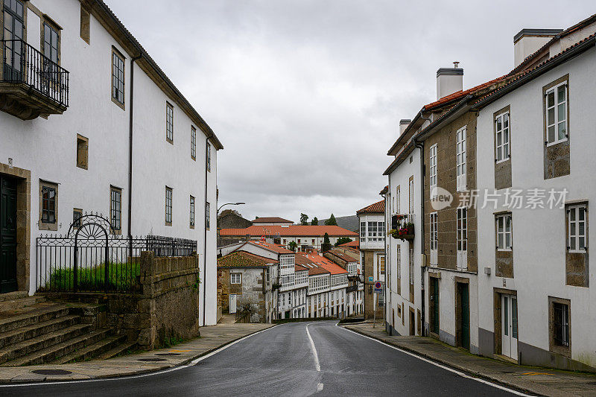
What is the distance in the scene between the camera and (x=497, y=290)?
54.1 feet

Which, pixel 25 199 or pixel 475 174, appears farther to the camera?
pixel 475 174

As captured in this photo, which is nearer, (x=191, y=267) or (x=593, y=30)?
(x=593, y=30)

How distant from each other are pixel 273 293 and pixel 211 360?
54576 millimetres

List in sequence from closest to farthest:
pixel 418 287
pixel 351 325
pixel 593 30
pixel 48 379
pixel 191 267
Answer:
1. pixel 48 379
2. pixel 593 30
3. pixel 191 267
4. pixel 418 287
5. pixel 351 325

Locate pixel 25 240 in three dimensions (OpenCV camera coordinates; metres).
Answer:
(-6.43, 1.00, 13.27)

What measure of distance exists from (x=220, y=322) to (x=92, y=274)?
28543mm

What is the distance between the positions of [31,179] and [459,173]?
13739 millimetres

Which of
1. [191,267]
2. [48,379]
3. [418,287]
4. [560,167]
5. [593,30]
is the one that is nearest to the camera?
[48,379]

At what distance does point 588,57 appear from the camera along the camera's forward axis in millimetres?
11758

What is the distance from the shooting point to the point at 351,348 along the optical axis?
20375mm

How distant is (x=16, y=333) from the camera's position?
10.5m

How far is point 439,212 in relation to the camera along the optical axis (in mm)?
22438

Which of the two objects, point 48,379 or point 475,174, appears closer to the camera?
point 48,379

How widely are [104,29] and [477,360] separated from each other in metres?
15.2

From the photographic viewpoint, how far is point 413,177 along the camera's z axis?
2797cm

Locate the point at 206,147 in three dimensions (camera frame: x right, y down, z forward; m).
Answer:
(-5.62, -3.12, 34.59)

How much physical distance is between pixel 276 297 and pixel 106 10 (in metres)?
56.3

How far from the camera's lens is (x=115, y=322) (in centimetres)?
1426

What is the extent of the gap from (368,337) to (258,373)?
1843 centimetres

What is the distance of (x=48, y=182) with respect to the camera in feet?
47.4

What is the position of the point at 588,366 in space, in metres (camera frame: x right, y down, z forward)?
(6.06, 3.49, 11.70)

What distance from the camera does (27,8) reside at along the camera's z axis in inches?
522
